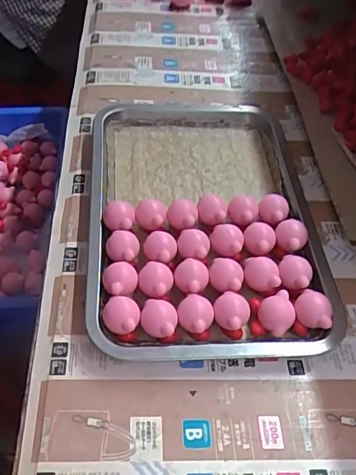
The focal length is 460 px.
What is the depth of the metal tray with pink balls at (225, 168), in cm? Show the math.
Endpoints: (84, 313), (347, 315)
True span ≈ 26.2 cm
Span in the image = √((347 − 84)² + (315 − 313)²) = 263 px
Depth = focal length × true span / span in the image = 460 × 26.2 / 263 = 45.8 cm
